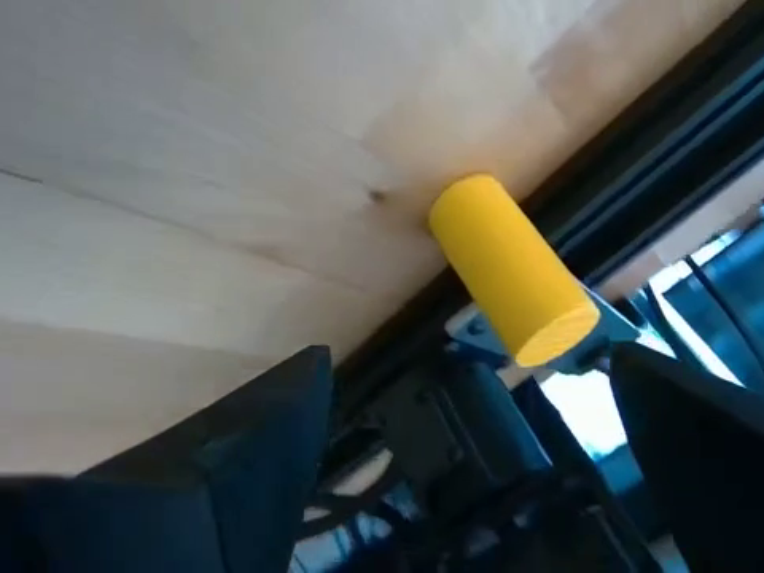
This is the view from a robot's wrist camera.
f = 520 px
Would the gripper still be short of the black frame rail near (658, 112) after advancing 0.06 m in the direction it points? yes
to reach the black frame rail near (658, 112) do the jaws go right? yes
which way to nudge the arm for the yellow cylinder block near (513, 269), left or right right
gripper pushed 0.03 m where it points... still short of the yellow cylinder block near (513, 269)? yes
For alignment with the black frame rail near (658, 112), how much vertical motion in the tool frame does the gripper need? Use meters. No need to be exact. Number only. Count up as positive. +0.05
